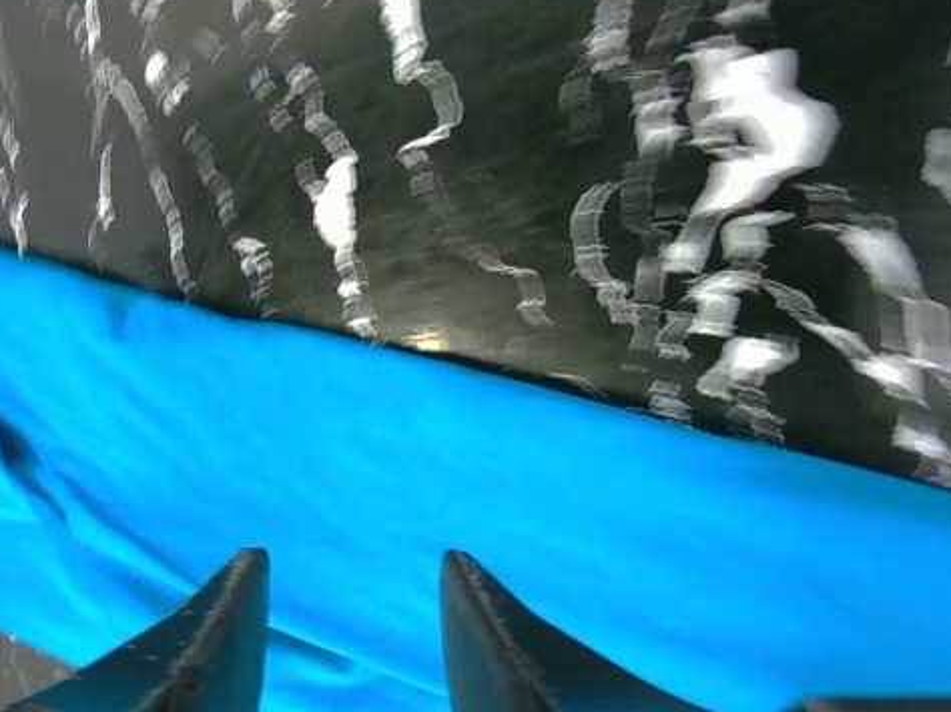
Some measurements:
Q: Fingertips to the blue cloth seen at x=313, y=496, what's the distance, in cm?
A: 14 centimeters
